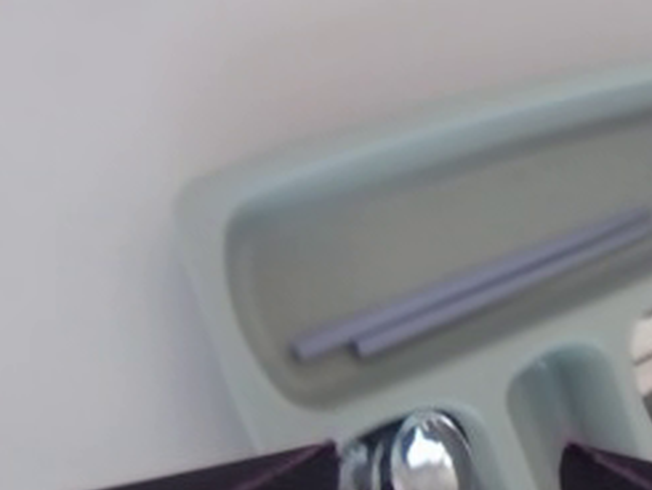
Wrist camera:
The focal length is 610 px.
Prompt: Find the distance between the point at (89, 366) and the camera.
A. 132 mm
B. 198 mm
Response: B

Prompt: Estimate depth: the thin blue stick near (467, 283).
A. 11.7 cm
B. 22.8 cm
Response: B

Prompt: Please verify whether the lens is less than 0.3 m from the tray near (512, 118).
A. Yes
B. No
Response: A

